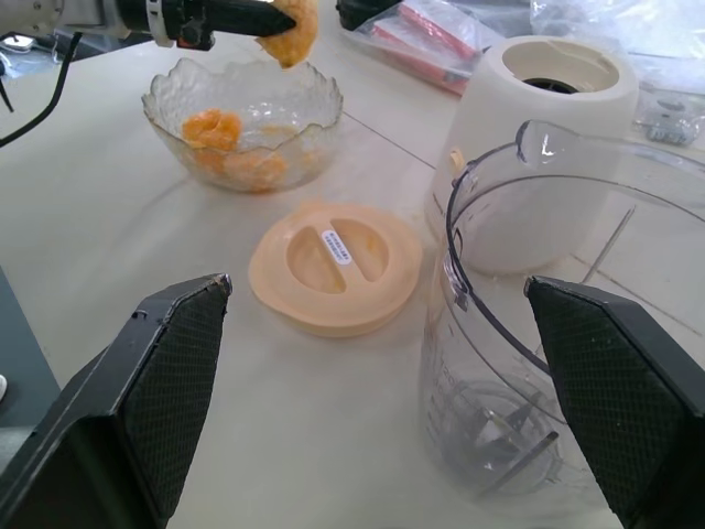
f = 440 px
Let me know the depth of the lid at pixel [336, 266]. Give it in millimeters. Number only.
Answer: 322
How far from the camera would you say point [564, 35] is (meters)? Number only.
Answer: 0.555
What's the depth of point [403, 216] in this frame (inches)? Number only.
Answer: 15.8
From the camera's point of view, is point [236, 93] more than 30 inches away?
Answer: no
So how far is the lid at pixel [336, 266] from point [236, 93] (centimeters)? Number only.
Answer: 25.4
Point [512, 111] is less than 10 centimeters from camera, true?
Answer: no
